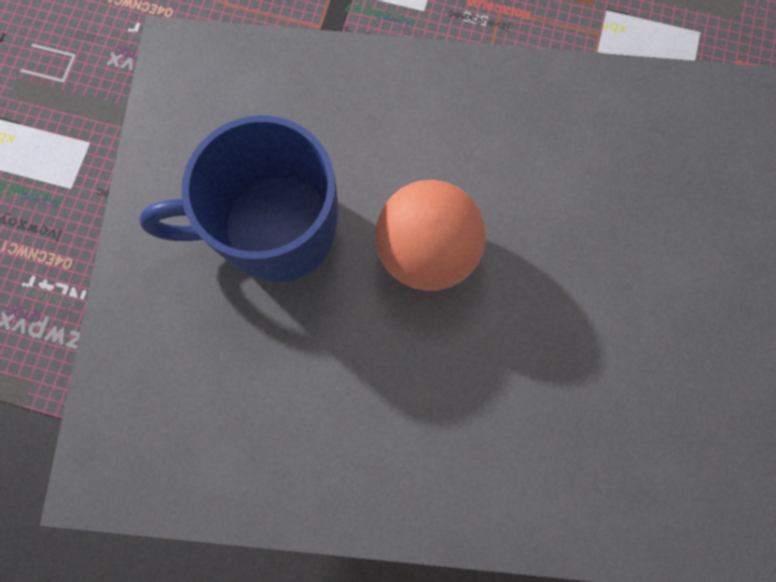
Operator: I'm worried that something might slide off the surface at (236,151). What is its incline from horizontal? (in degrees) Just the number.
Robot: 87
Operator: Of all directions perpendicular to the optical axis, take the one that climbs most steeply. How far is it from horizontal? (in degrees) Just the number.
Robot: 13
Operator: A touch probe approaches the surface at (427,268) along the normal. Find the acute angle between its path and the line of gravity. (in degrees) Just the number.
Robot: 53
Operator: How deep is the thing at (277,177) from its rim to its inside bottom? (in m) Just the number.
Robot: 0.067
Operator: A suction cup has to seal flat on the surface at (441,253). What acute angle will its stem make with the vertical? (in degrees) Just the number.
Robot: 37
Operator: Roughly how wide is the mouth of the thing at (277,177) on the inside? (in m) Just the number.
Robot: 0.076
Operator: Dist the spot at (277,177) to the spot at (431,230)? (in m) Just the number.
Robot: 0.127
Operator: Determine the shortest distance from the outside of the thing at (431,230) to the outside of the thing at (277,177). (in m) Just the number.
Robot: 0.024
